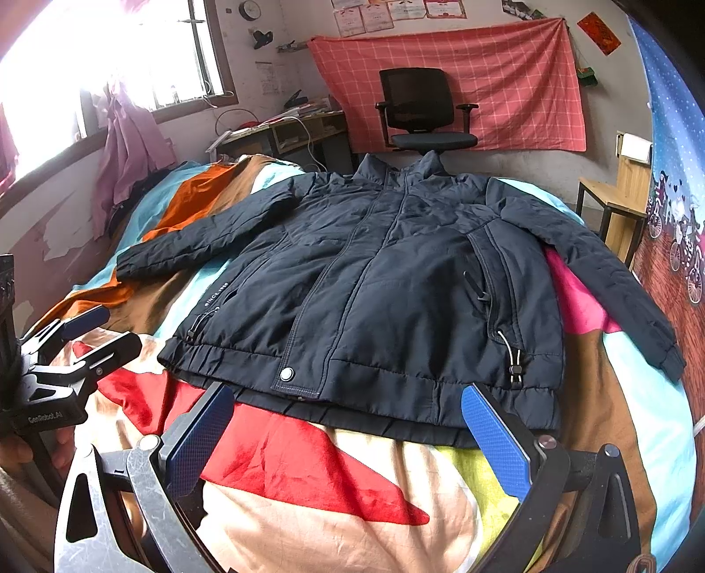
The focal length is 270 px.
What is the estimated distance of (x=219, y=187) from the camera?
2.471 feet

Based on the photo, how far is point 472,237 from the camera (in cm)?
33.9

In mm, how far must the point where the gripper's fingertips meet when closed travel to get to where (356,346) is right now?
96

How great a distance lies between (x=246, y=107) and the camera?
45.87 inches

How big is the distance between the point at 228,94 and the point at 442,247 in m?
1.492

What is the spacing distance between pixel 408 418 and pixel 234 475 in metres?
0.157

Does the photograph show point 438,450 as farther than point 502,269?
No

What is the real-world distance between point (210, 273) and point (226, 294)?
5.81 inches

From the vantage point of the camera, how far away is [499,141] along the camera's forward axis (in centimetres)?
141.4

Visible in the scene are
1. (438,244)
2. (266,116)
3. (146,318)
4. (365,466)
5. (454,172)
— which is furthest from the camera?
(454,172)

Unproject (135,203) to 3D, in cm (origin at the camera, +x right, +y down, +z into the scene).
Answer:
(-72.0, -34.0, 65.2)

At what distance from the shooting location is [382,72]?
124.3cm

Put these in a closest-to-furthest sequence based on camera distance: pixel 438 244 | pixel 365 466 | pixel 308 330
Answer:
pixel 365 466
pixel 308 330
pixel 438 244

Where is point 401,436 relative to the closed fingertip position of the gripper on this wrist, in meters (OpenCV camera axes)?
(0.042, 0.072, 0.072)

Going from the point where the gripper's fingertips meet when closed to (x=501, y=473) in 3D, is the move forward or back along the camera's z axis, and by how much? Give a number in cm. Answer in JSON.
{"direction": "back", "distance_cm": 6.3}

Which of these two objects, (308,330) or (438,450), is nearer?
(438,450)

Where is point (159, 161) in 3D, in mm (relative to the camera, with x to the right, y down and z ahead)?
(-727, -546, 740)

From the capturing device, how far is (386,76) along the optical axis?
1252 millimetres

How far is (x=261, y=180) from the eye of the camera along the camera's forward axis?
68.6 cm

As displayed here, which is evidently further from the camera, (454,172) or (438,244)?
(454,172)

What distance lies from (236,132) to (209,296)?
1.034m

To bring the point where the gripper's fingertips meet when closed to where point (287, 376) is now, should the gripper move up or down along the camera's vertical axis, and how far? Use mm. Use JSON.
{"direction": "down", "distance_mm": 27}

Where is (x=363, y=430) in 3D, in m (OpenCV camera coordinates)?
(0.012, 0.106, 0.211)

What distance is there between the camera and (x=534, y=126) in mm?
1233

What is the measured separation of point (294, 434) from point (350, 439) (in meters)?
0.048

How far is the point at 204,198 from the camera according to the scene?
0.715 meters

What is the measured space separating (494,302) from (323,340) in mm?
170
